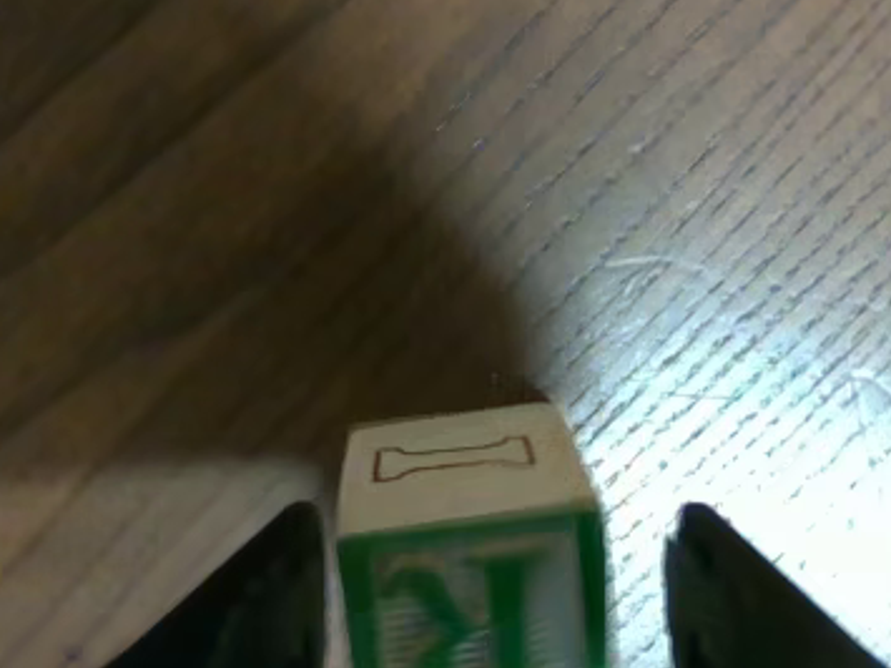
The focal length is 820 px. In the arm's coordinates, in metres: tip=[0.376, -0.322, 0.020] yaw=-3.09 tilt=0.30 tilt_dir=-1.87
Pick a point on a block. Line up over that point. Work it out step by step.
Block: pixel (470, 516)
Going straight down, the gripper lands at: (482, 550)
Gap right in the image: about -0.002 m
Gap up in the image: about 0.010 m
Image right, in the arm's axes = (cos(yaw), sin(yaw)) = (cos(-3.09), sin(-3.09)) = (-0.999, -0.052)
Image up, in the arm's axes = (-sin(yaw), cos(yaw)) = (0.052, -0.999)
Move = gap right * image right + gap up * image up = -0.002 * (-0.999, -0.052) + 0.010 * (0.052, -0.999) = (0.003, -0.010) m
New position = tip + move = (0.376, -0.322) + (0.003, -0.010) = (0.379, -0.332) m
Distance to move = sqrt(0.003^2 + (-0.010)^2) = 0.010 m
Lined up to begin with (within 0.02 m)? 0.010 < 0.02, so yes
